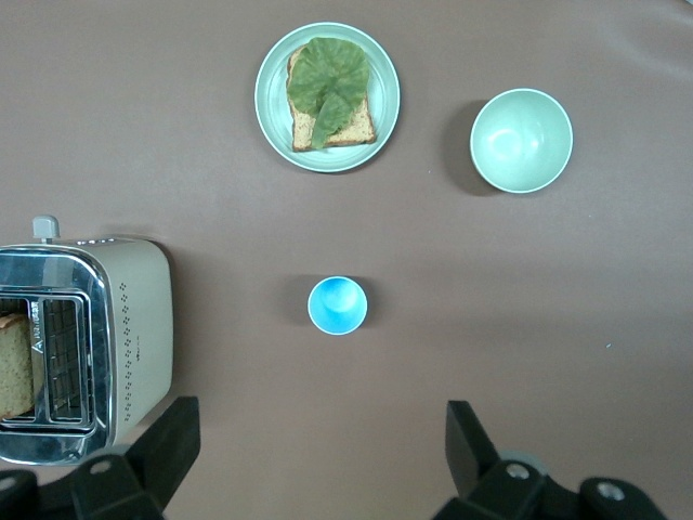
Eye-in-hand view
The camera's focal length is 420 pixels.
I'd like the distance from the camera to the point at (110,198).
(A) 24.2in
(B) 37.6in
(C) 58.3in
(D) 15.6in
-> A
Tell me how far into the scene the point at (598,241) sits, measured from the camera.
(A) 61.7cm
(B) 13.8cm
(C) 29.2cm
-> A
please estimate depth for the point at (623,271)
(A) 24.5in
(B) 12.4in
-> A
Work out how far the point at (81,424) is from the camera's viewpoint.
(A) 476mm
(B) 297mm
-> A
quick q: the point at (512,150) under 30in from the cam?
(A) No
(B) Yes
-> B
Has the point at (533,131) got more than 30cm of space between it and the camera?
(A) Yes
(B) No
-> A
